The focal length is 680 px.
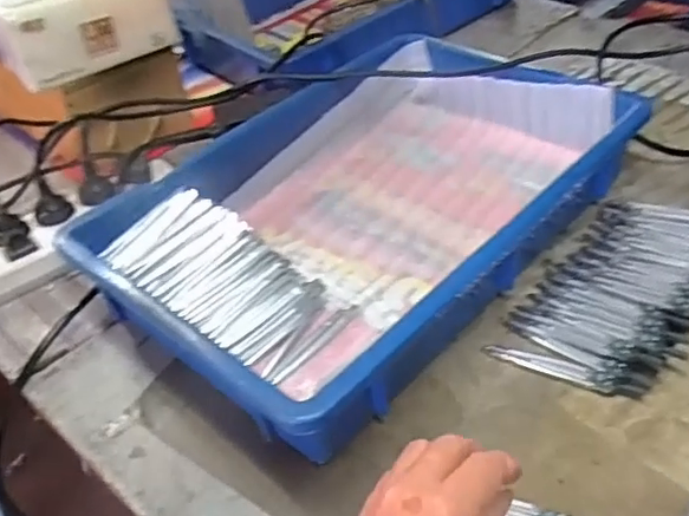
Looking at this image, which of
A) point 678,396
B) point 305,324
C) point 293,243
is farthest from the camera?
point 293,243

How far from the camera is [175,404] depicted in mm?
489

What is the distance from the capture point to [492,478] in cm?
31.6

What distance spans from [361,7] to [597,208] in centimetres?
45.6

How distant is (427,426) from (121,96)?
46.0cm

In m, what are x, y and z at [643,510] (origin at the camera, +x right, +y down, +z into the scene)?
(0.175, 0.148, 0.387)

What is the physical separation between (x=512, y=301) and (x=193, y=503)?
10.83 inches

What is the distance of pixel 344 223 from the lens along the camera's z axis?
1.992 feet

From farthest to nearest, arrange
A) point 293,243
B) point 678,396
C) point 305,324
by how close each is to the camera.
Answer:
point 293,243, point 305,324, point 678,396

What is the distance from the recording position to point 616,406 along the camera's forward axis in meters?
0.443

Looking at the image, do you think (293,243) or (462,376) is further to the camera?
(293,243)

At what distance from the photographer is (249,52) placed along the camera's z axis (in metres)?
0.793

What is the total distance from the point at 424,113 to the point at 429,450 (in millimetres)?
458

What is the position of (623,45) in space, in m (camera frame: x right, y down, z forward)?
(0.322, -0.245, 0.782)

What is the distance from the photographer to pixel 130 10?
2.161 ft

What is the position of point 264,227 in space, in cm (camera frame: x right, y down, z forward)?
(-7.1, -2.7, 61.3)

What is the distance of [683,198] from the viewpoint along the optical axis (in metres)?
0.594

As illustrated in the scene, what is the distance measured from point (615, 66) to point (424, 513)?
0.624m

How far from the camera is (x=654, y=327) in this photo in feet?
1.533

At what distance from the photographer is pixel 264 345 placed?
0.505m

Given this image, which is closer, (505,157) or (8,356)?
(8,356)

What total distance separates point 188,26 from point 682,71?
57.6 centimetres
